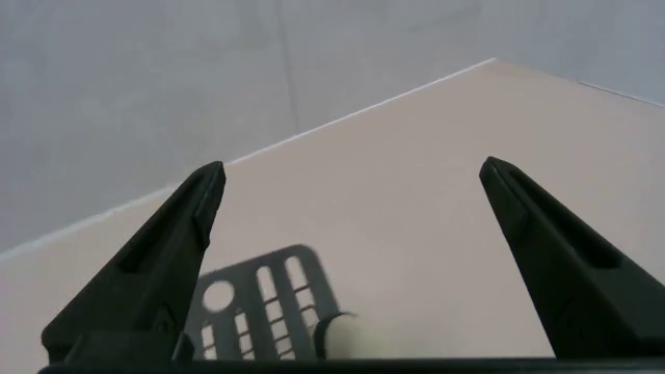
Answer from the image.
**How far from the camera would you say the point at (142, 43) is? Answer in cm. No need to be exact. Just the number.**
38

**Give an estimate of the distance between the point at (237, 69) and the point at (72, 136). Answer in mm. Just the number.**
209

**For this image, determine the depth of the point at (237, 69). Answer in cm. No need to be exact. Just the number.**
45

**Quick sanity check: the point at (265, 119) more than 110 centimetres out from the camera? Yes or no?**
no

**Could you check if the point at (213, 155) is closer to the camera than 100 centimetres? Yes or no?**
yes

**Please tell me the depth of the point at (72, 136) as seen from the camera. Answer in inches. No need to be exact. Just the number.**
15

